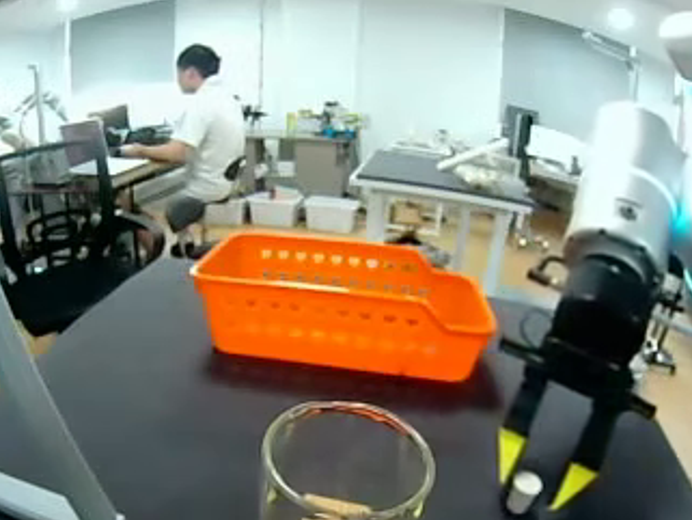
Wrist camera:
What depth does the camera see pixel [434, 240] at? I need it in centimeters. 360 cm
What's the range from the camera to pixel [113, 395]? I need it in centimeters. 36 cm
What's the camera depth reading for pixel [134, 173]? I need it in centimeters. 195 cm
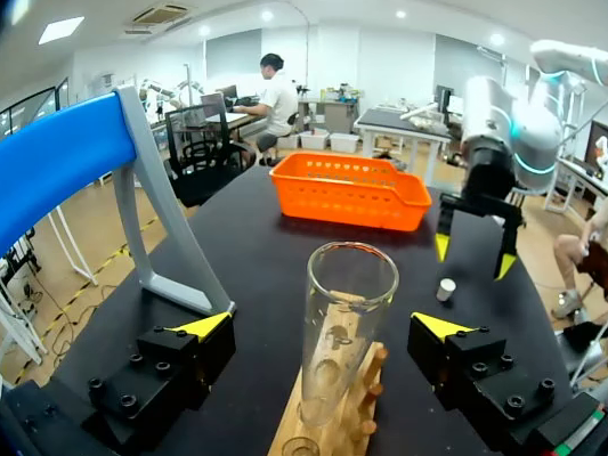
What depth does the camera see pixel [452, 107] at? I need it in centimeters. 375 cm
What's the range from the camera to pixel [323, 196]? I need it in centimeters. 42 cm
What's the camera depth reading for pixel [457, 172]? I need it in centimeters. 300 cm
